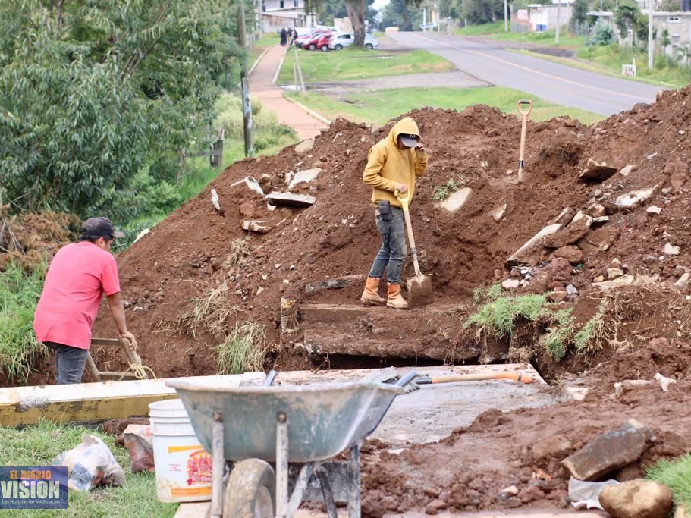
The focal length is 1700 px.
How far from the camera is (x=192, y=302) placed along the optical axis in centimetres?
1926

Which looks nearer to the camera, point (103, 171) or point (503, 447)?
point (503, 447)

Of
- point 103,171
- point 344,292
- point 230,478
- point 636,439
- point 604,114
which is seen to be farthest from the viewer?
point 604,114

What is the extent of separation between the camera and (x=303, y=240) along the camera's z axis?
64.0 feet

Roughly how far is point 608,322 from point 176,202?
61.1ft

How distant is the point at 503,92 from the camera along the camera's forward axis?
5510 centimetres

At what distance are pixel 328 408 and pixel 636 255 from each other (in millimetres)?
9336

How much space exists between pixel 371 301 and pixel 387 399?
9627 mm

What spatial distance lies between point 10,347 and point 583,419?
7872 millimetres

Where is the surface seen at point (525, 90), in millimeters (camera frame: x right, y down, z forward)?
(5885, -5512, 55538)

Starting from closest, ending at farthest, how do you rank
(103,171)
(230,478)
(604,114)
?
(230,478)
(103,171)
(604,114)

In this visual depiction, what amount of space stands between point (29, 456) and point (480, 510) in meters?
3.24

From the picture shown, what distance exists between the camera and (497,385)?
14.2 meters

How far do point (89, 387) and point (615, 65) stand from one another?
64578 millimetres

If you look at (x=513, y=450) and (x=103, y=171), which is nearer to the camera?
(x=513, y=450)

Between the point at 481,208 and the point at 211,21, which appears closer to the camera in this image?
the point at 481,208

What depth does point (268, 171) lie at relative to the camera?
23568mm

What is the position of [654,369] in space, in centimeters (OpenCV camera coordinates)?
(236, 84, 1293)

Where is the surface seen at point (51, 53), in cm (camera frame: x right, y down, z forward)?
(-417, -291, 2402)

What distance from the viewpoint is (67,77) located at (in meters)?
23.3

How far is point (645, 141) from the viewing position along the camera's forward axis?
1936cm

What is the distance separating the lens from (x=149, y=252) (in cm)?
2151

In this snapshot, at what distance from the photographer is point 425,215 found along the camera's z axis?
1935 cm
